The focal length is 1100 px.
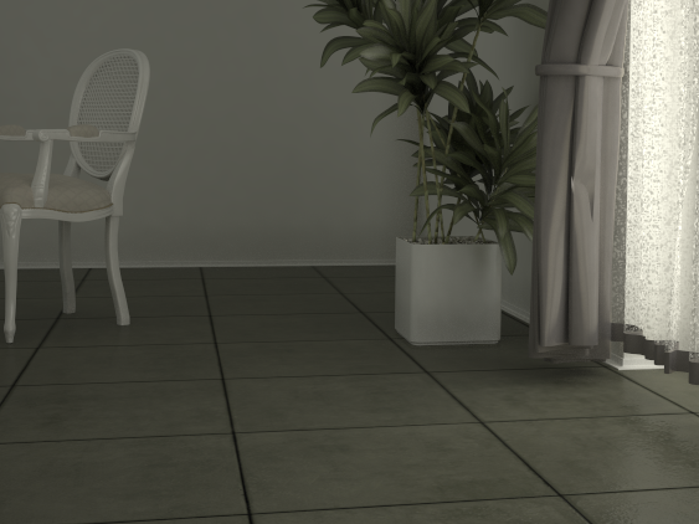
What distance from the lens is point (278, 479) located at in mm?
2336

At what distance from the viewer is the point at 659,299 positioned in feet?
9.85

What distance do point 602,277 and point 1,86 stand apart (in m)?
3.87

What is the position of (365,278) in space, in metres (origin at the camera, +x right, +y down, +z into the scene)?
(0.09, 0.08, 5.72)

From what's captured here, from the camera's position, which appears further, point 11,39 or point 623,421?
point 11,39

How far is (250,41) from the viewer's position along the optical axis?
6125mm

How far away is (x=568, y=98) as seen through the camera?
3158mm

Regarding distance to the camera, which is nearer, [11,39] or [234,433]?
[234,433]

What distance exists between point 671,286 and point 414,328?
109cm

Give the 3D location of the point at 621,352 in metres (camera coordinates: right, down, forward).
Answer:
(0.87, 0.29, 3.48)

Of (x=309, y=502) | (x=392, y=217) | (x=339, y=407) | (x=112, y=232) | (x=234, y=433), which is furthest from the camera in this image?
(x=392, y=217)

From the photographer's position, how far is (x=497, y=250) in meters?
3.85

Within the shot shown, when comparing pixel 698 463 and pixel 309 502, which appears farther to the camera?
pixel 698 463

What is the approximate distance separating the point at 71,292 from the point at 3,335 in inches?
20.8

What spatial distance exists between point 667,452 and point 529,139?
1.39 metres

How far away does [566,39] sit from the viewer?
310 cm

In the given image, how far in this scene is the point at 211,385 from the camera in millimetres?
3219

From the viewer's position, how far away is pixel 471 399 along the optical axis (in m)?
3.05

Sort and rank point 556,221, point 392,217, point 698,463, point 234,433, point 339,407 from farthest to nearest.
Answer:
1. point 392,217
2. point 556,221
3. point 339,407
4. point 234,433
5. point 698,463

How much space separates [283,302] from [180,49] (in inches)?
75.9

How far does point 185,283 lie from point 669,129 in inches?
121

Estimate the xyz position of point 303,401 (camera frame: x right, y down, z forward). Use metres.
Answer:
(-0.12, 0.37, 3.02)

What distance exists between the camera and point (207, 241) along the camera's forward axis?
621 centimetres
